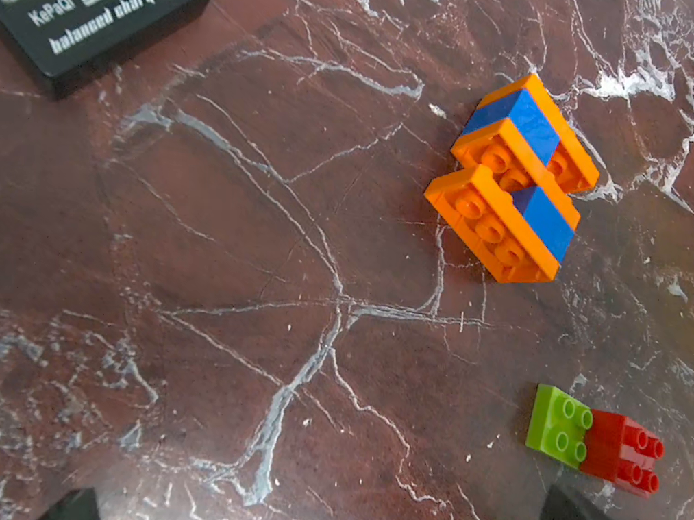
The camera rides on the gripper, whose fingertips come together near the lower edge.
the lime-green brick at (560, 418) offset from fingertips along pointing direction ... 11.4 centimetres
TCP approach distance the orange-and-blue build at (505, 204) ... 12.7 centimetres
jaw alignment to the orange-and-blue build at (505, 204) ... right: 8.3 centimetres / up: 1.2 centimetres
left/right shift for the lime-green brick at (560, 418) ... right: 12.7 centimetres
